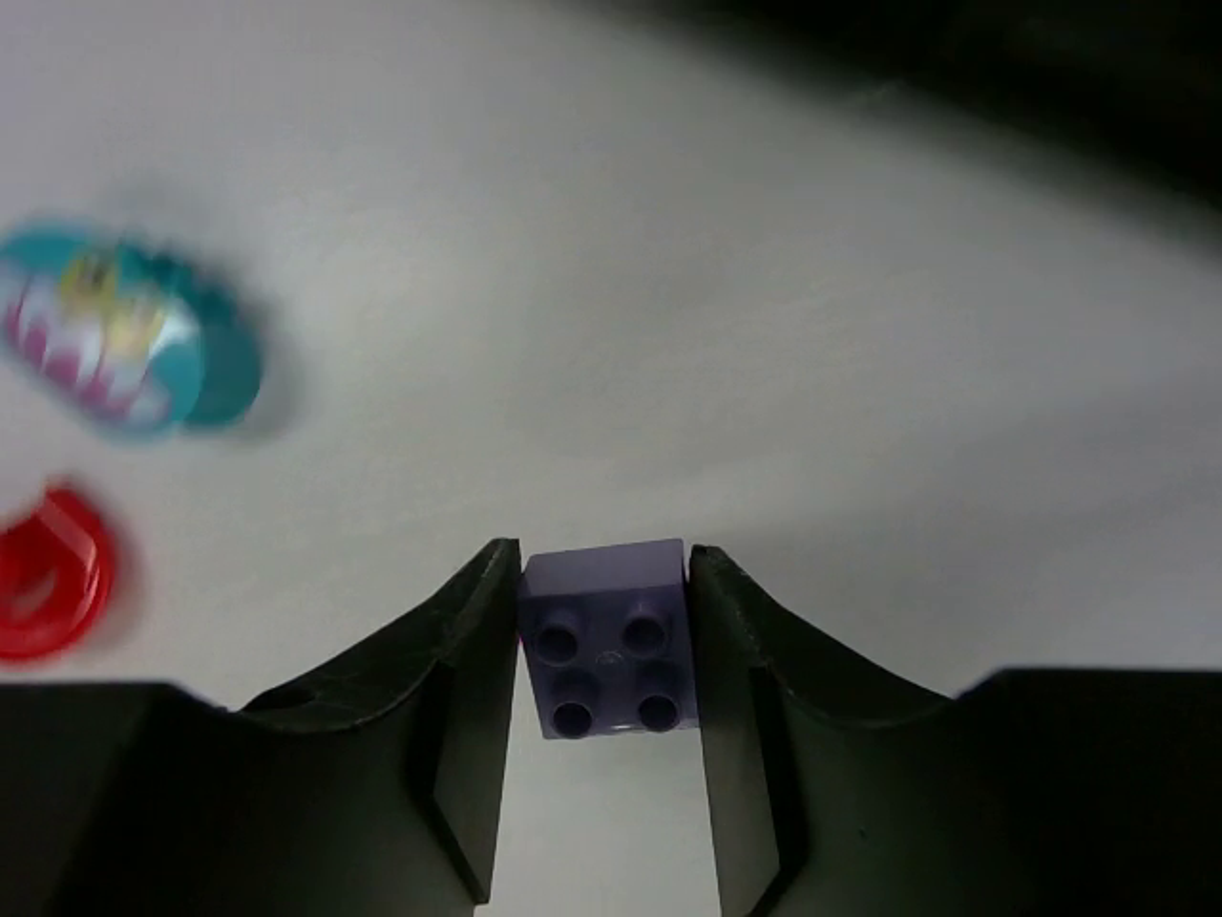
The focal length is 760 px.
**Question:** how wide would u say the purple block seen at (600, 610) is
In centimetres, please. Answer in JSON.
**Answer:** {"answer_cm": 2.9}

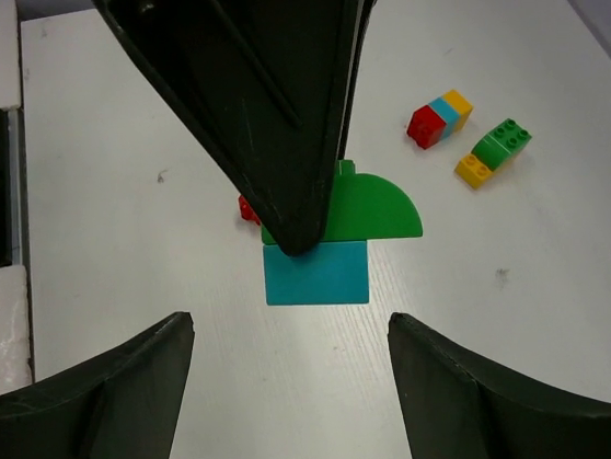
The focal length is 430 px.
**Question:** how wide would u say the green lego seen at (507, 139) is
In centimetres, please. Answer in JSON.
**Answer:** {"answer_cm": 3.4}

